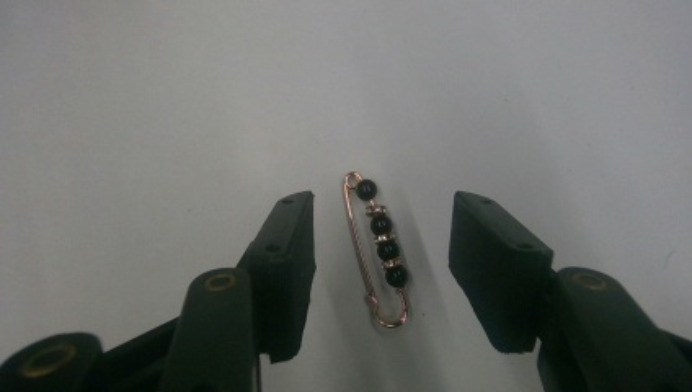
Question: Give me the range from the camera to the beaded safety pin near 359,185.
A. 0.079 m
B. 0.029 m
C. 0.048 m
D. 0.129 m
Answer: D

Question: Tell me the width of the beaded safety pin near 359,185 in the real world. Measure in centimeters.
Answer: 1.4 cm

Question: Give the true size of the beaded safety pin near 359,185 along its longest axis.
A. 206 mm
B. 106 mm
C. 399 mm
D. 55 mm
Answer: D

